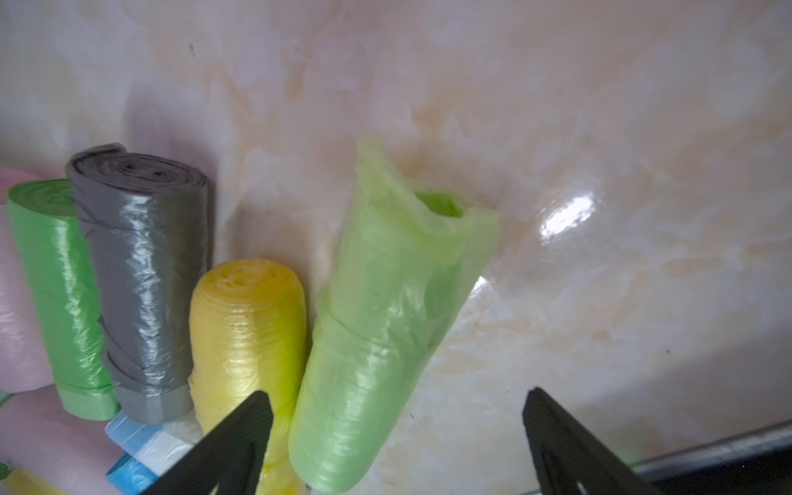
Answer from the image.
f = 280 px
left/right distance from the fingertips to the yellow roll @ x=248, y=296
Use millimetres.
Probably 61 millimetres left.
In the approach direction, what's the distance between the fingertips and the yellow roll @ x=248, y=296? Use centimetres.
Looks like 3.2 centimetres.
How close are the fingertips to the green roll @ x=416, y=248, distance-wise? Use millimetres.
Close to 54 millimetres.
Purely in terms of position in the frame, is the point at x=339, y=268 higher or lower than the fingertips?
In the frame, the point at x=339, y=268 appears higher than the fingertips.
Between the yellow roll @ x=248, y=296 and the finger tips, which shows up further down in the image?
The finger tips are further down in the image.
